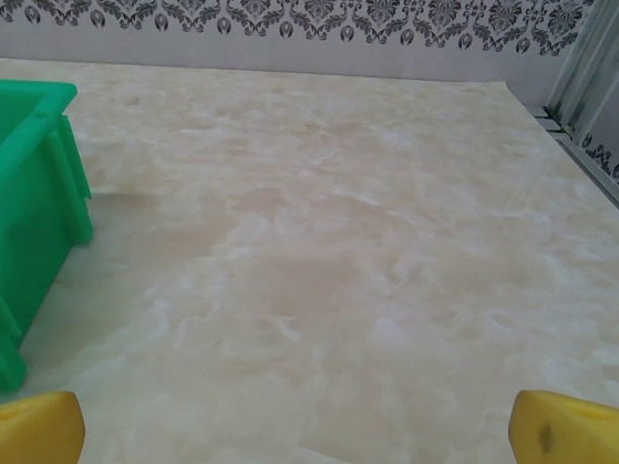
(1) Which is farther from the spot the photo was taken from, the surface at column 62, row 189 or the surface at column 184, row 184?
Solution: the surface at column 184, row 184
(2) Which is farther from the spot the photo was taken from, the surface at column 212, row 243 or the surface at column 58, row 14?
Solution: the surface at column 58, row 14
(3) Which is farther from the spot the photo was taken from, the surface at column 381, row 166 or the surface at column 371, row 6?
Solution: the surface at column 371, row 6
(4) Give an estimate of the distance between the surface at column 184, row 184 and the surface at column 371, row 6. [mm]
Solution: approx. 264 mm
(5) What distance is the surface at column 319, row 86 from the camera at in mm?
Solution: approx. 432 mm
